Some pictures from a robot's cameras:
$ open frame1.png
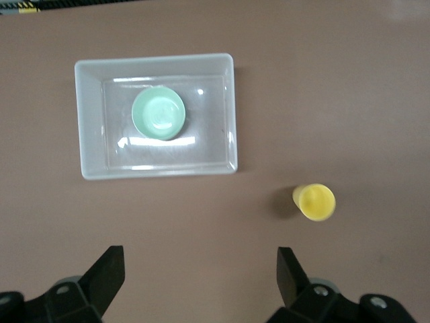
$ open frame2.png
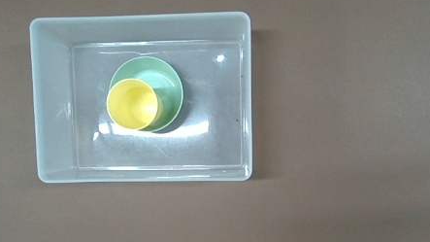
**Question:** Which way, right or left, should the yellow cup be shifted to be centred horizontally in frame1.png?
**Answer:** Left.

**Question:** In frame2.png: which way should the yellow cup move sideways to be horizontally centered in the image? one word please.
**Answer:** Right.

